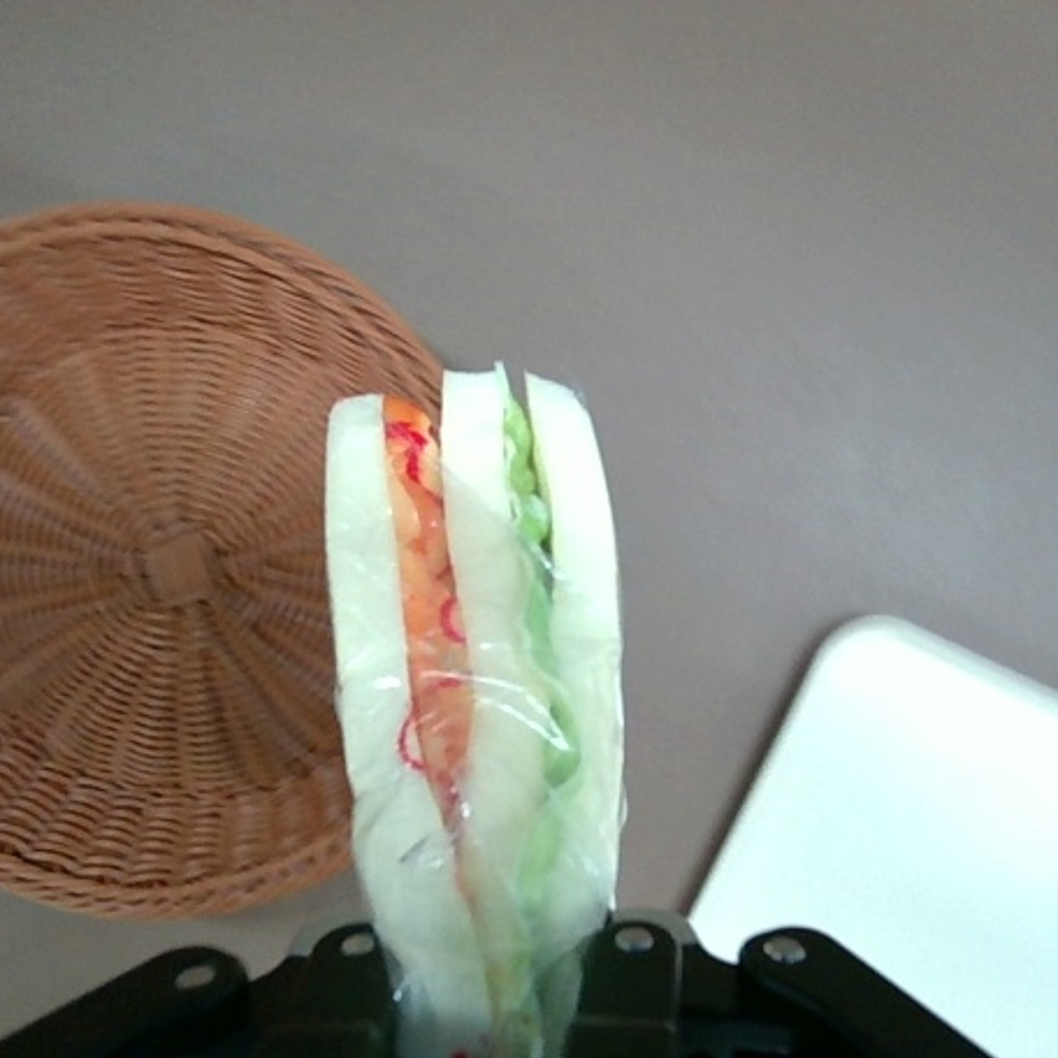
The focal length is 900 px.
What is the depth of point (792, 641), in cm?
43.6
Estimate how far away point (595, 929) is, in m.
0.12
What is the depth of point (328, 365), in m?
0.40
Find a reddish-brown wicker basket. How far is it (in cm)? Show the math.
Pixel: (103, 383)
Opposite edges: (150, 207), (150, 915)
Apparent size = 915 - 207 = 708 px
Real size ≈ 29.0 cm
Distance from the camera = focal length × real size / apparent size = 900 × 29.0 / 708 = 36.9 cm
